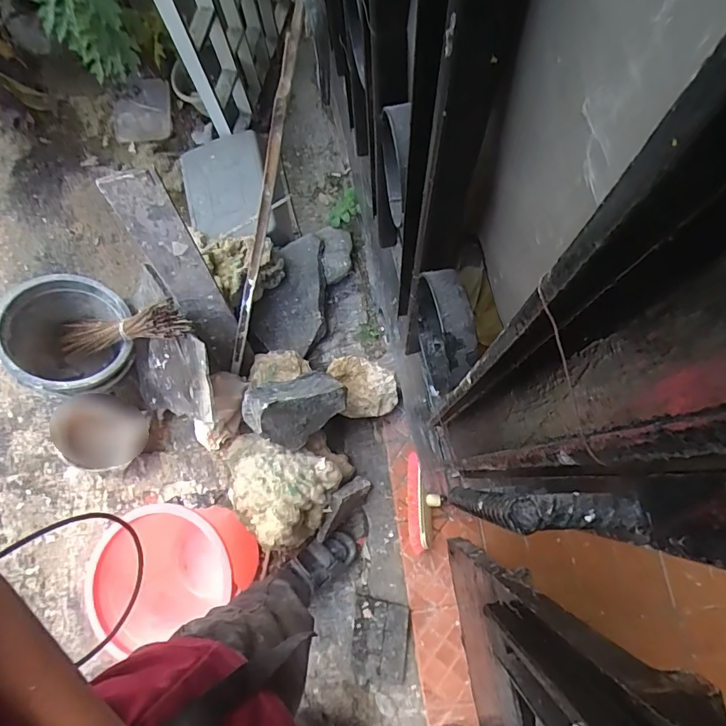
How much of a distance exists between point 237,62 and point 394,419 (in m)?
1.14

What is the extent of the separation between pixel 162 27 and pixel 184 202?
17.80 inches

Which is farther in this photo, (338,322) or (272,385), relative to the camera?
(338,322)

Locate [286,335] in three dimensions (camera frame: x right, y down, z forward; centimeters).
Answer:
(-20.9, -7.6, 128.2)

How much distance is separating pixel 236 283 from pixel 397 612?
87.2cm

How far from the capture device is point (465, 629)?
98.6cm

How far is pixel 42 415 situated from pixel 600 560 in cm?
151.4

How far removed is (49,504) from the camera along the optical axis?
128.1cm

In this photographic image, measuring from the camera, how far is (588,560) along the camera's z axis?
3.532 feet

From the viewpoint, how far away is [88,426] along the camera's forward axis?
129.6cm

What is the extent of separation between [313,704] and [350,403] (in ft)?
2.31

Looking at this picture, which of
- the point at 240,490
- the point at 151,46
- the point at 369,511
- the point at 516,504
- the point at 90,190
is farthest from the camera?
the point at 90,190

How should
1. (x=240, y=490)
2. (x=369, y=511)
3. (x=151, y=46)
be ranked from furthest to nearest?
(x=151, y=46), (x=369, y=511), (x=240, y=490)

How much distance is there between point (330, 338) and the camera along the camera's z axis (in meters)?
1.28

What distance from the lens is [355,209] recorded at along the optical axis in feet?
4.16

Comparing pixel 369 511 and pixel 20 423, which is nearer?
pixel 369 511

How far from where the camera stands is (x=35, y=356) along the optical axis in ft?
4.24

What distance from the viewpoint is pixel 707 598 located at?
104.0 cm

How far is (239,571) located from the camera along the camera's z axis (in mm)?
1181

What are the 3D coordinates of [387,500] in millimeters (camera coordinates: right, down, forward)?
(60, 340, 1151)

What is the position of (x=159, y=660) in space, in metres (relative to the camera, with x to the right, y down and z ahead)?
(-0.173, 0.252, 0.397)

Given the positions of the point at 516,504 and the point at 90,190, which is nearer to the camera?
the point at 516,504

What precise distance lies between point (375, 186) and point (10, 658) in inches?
22.76
